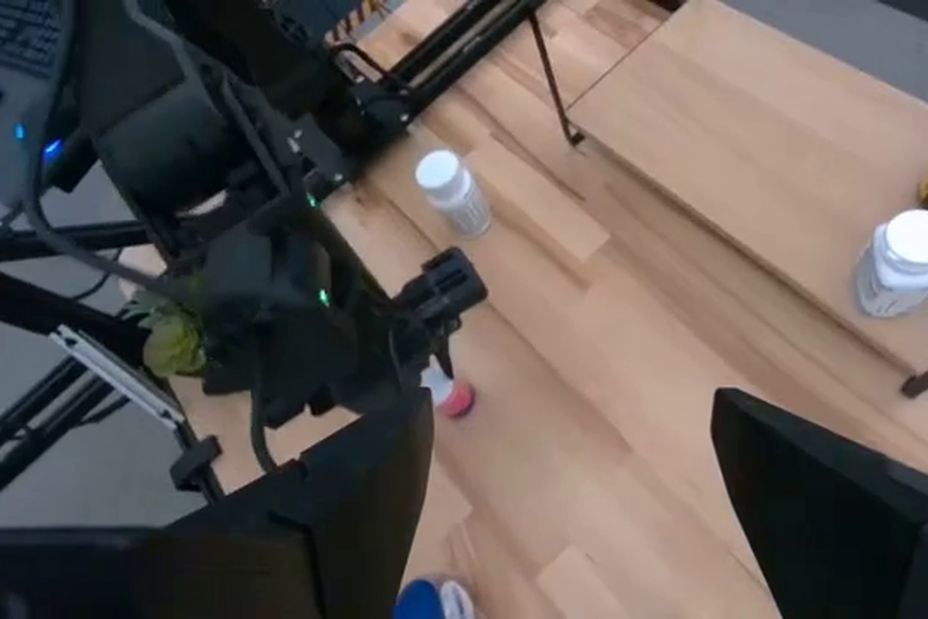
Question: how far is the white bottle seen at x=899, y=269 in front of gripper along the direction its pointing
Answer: 25.6 centimeters.

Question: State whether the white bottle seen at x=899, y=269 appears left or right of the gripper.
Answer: Right.

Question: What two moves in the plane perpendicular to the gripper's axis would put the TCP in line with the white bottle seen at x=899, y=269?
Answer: Right by 23.4 centimeters / down by 4.6 centimeters.

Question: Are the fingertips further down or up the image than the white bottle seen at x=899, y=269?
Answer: Down.

